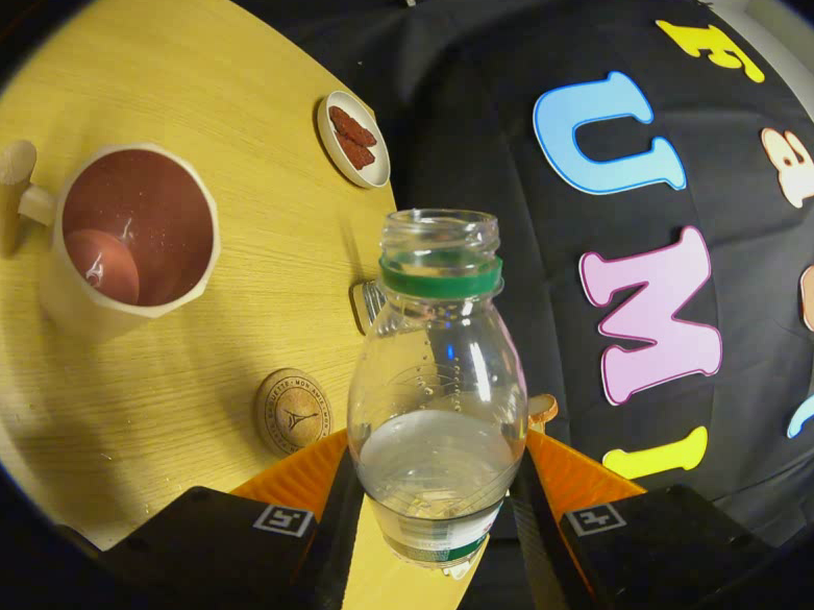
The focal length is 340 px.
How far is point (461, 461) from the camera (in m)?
0.09
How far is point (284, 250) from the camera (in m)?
0.35
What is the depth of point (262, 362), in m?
0.28
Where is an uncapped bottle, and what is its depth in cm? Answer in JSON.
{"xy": [437, 371], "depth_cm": 9.0}
